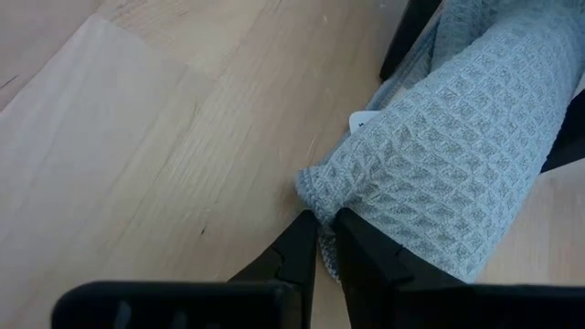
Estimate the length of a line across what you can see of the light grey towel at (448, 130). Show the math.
Real span ≈ 7.1 cm
Edges: (389, 79), (525, 196)
Apparent span = √((525 − 389)² + (196 − 79)²) = 179 px
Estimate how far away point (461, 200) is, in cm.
9.9
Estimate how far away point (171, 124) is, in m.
0.098
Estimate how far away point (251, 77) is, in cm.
11.2
